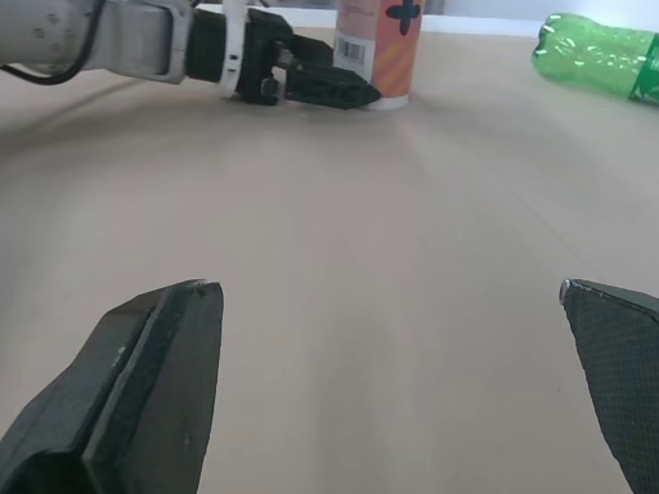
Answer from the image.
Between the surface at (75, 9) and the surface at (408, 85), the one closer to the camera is the surface at (75, 9).
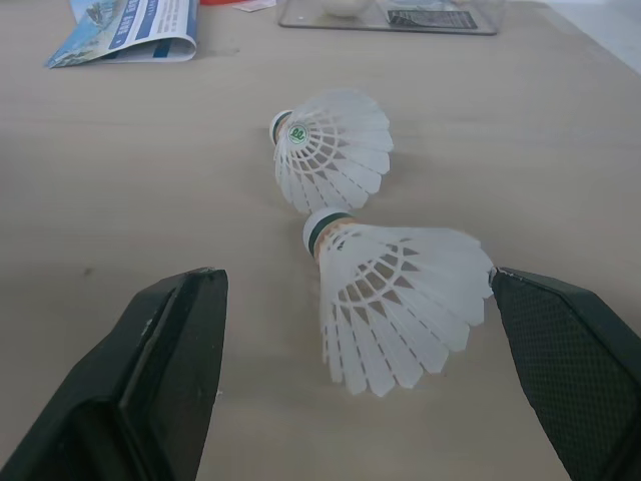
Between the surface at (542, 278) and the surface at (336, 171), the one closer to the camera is the surface at (542, 278).
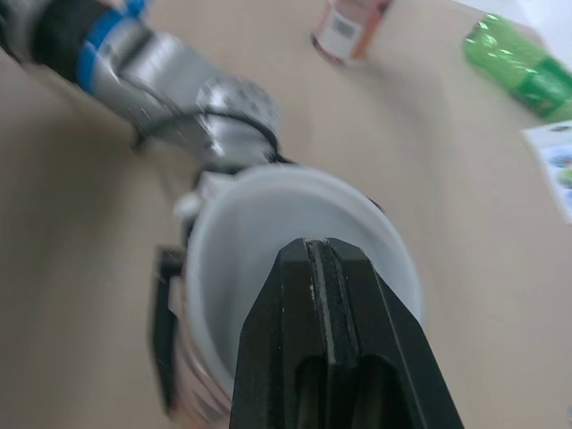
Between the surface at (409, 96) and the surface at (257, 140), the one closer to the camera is the surface at (257, 140).
